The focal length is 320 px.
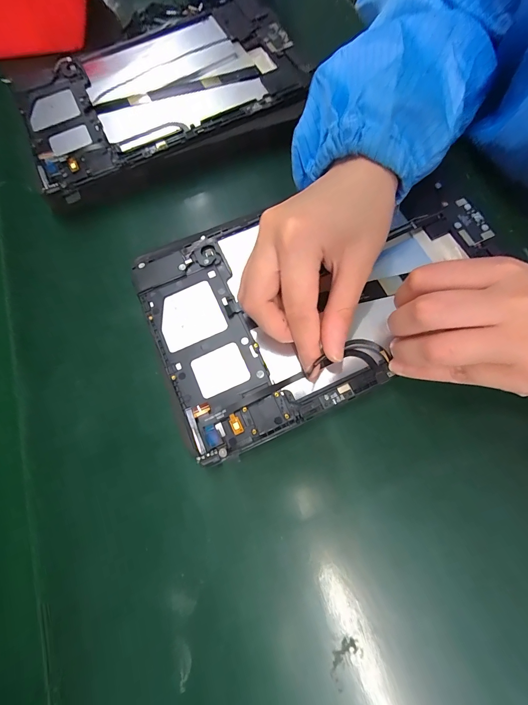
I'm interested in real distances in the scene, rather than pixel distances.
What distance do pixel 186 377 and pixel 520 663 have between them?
0.24 meters

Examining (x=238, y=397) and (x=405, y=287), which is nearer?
(x=405, y=287)

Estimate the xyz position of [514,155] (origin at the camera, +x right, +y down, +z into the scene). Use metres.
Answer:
(0.178, -0.139, 0.226)

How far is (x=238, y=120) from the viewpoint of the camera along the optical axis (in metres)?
0.27

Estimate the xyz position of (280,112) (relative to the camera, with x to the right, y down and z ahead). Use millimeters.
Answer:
(14, -200, 272)

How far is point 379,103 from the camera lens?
179mm

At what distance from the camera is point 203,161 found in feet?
0.90

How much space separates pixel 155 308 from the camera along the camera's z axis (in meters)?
0.23

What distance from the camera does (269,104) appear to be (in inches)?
10.62

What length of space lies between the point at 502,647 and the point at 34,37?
61.1 centimetres

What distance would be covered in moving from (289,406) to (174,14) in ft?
1.48

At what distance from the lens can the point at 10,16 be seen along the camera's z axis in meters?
0.31

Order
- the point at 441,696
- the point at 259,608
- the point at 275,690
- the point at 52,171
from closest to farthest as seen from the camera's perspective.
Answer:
the point at 441,696 → the point at 52,171 → the point at 275,690 → the point at 259,608

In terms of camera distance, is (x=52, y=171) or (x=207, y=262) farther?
(x=52, y=171)

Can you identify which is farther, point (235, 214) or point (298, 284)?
point (235, 214)

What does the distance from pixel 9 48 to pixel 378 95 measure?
39.7 cm

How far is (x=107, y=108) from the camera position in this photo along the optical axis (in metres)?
0.28

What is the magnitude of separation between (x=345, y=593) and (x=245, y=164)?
12.65 inches

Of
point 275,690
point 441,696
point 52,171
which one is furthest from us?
point 275,690

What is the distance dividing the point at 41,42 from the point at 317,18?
34.8 cm

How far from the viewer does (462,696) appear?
0.507ft

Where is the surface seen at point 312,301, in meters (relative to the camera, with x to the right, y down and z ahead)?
(0.026, -0.027, 0.173)

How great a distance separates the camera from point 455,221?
22.8 centimetres
